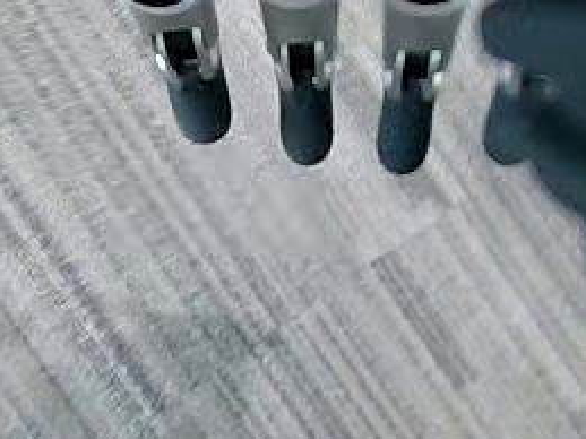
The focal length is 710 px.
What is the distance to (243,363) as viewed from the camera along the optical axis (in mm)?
477

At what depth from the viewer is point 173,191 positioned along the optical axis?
1.609 ft

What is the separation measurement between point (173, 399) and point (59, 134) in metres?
0.183

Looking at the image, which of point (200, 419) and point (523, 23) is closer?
point (523, 23)

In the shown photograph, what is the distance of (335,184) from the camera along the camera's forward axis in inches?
19.94

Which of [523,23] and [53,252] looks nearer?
[523,23]

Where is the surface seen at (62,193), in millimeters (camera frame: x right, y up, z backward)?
(-142, 15, -481)

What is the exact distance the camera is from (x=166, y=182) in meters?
0.491

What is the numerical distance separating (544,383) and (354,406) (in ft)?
0.473

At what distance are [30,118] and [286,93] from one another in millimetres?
339

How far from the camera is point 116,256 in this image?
18.85 inches

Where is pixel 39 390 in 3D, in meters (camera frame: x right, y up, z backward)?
(-0.152, -0.106, -0.462)

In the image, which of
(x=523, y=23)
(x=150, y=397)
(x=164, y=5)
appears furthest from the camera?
(x=150, y=397)

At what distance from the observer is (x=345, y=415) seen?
47.7 centimetres

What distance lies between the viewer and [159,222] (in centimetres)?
48.6

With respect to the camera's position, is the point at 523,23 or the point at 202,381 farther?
the point at 202,381

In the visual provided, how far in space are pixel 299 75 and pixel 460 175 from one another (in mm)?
363

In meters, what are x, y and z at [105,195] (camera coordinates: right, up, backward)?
(-0.117, 0.014, -0.484)

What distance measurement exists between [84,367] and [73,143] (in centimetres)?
14.2

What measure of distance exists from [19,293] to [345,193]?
0.216 meters

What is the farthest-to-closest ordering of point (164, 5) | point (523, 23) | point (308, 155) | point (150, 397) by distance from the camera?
point (150, 397)
point (308, 155)
point (164, 5)
point (523, 23)

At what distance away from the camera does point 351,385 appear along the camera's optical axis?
1.579 feet

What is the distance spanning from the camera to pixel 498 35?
0.202ft
